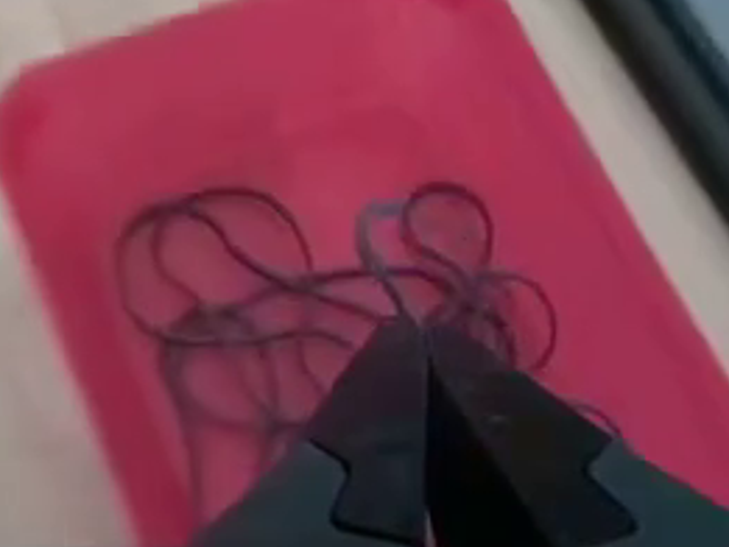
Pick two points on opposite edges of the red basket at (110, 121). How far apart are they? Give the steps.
Physical size ≈ 14.5 cm
Edges: (98, 434), (636, 223)
Size in pixels = √((636 - 98)² + (434 - 223)²) = 578 px
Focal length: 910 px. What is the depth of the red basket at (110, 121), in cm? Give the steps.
Distance from the camera = focal length × physical size / size in pixels = 910 × 14.5 / 578 = 22.8 cm
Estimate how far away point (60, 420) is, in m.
0.241
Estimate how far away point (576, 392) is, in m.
0.246
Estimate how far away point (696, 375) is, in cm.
19.7
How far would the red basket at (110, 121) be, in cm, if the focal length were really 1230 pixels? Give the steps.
Distance from the camera = focal length × physical size / size in pixels = 1230 × 14.5 / 578 = 30.9 cm
